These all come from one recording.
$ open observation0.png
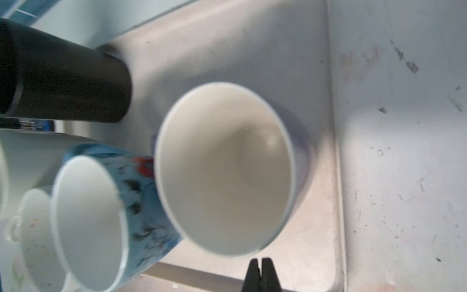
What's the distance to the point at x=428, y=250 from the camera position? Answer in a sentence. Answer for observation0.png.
From where the picture was taken, the point at x=428, y=250 is about 12.7 centimeters away.

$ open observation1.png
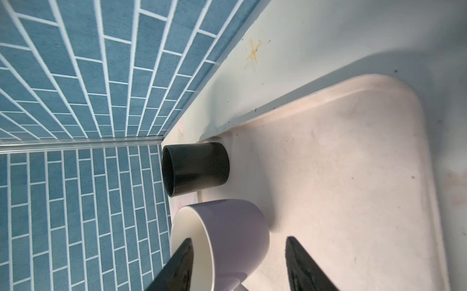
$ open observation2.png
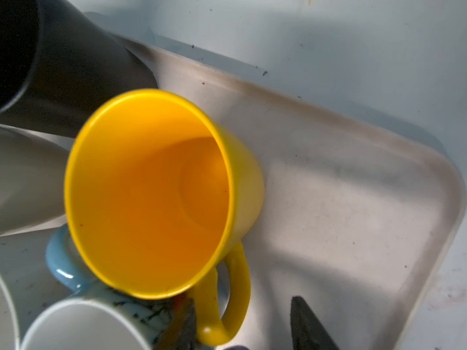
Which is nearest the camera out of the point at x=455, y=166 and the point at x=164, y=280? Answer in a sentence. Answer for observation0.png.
For the point at x=455, y=166 versus the point at x=164, y=280, closer to the camera is the point at x=455, y=166.

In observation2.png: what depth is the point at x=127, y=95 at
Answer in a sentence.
The estimated depth of the point at x=127, y=95 from the camera is 9.1 centimeters.

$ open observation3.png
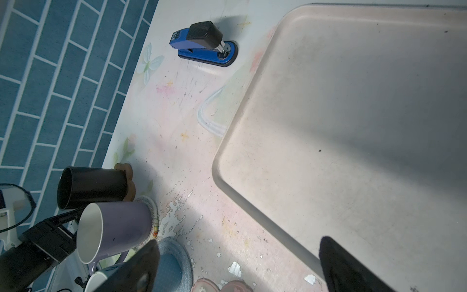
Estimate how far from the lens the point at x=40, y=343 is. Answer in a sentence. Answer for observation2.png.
Seen from the camera, the point at x=40, y=343 lies at a depth of 10.4 centimeters.

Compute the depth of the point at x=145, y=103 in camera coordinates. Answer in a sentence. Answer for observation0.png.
The point at x=145, y=103 is at a depth of 26.7 centimeters.

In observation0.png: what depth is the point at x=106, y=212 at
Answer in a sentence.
From where the picture was taken, the point at x=106, y=212 is about 18.7 centimeters away.

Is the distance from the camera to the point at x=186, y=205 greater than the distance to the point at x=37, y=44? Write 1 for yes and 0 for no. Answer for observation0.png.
0

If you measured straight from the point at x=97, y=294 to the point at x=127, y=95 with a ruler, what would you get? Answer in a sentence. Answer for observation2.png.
The point at x=97, y=294 and the point at x=127, y=95 sit about 8.1 centimeters from each other.

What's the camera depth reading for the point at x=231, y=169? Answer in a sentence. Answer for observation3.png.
In camera coordinates, the point at x=231, y=169 has a depth of 25.7 centimeters.

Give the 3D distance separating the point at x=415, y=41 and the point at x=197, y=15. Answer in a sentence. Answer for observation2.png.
The 3D distance between the point at x=415, y=41 and the point at x=197, y=15 comes to 17.3 centimeters.

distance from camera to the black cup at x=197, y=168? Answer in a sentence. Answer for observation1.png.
The estimated depth of the black cup at x=197, y=168 from the camera is 26.1 centimeters.

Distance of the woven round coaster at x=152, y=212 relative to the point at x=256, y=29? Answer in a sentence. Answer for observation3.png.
A straight line from the point at x=256, y=29 to the woven round coaster at x=152, y=212 would be 37.7 centimeters long.

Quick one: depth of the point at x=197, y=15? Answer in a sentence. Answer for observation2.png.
The point at x=197, y=15 appears at a camera distance of 20.2 centimeters.

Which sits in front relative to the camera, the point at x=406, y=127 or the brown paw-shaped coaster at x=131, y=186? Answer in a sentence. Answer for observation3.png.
When the point at x=406, y=127 and the brown paw-shaped coaster at x=131, y=186 are compared by distance to the camera, the closer is the point at x=406, y=127.

